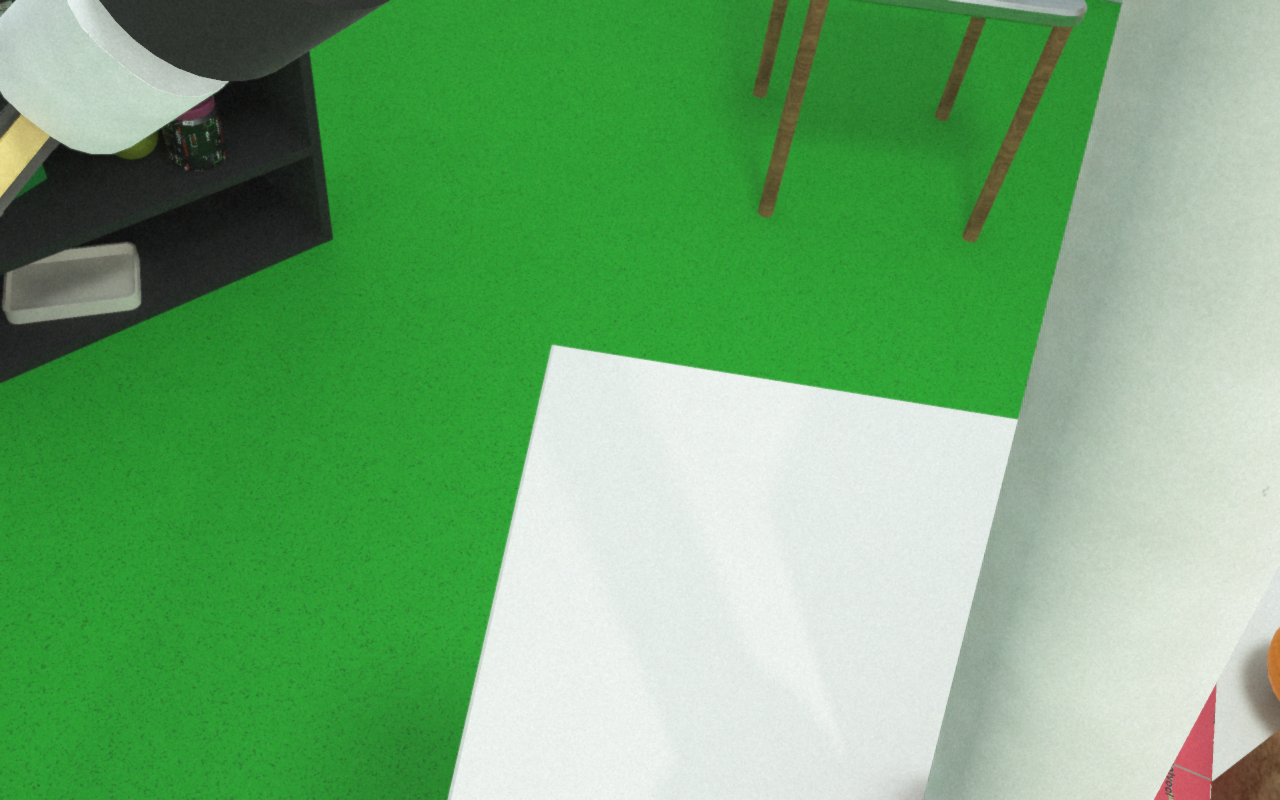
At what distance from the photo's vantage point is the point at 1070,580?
19.2 cm

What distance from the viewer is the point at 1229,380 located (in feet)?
0.50

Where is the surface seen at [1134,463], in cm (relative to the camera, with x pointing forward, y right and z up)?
(16.9, 7.6, -1.0)

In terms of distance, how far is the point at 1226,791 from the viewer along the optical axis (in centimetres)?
45.7

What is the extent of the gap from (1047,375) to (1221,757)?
0.55 meters

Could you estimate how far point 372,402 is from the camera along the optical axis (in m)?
1.60

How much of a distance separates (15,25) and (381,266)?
4.953 ft

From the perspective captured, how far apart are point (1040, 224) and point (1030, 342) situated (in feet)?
1.09

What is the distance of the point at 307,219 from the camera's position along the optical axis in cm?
181.1

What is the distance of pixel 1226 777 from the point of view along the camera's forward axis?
1.502 feet

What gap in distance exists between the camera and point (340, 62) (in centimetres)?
214.5

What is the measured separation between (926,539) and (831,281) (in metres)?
1.24

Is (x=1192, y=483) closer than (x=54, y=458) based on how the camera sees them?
Yes

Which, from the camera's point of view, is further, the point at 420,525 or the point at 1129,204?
the point at 420,525

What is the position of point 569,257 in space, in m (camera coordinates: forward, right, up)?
(1.851, -0.119, 0.241)

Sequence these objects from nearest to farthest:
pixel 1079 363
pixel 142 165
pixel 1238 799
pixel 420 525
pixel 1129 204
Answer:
pixel 1129 204
pixel 1079 363
pixel 1238 799
pixel 420 525
pixel 142 165

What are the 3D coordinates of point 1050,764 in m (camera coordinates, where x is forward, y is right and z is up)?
(0.225, 0.084, -0.075)

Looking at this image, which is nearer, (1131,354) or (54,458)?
(1131,354)

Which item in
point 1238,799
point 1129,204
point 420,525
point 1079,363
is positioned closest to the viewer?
point 1129,204

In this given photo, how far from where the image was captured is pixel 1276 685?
626 millimetres

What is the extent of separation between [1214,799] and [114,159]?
1.59 meters

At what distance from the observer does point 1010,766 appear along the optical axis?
0.23 metres

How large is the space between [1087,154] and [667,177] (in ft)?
6.23
